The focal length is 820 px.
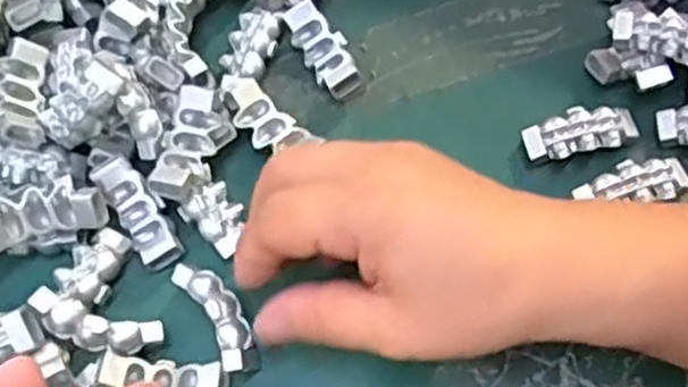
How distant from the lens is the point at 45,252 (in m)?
0.333

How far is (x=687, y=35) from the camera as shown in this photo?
13.38 inches

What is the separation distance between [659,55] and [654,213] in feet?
0.304

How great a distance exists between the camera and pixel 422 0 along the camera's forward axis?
0.381 metres

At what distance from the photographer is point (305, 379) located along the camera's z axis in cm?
31.3

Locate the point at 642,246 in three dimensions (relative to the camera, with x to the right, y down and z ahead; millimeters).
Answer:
(99, 18, 268)

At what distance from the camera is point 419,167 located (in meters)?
0.268

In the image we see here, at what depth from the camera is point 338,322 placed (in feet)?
0.906

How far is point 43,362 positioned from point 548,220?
0.183 metres

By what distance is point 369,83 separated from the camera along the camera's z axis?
0.366m

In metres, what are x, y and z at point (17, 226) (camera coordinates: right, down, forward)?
(-0.124, 0.013, 0.321)

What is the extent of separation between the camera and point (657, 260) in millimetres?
263

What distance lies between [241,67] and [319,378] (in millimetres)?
137

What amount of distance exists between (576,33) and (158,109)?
0.189 m

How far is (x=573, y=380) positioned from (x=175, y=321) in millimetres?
155

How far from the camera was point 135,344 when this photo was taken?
30.7 cm

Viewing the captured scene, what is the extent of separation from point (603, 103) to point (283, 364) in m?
0.176

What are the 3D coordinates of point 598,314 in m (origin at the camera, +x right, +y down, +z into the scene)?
(0.081, 0.038, 0.256)
